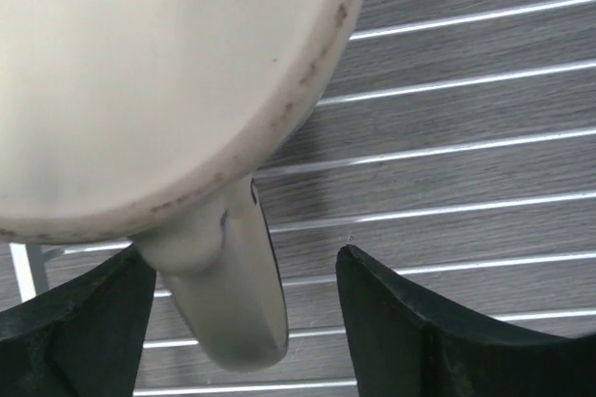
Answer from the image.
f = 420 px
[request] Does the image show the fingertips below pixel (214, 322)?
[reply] No.
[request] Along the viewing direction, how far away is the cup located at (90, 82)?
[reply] 2.5 inches.
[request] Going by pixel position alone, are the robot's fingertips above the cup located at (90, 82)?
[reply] No.
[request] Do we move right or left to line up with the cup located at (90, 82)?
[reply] Left.
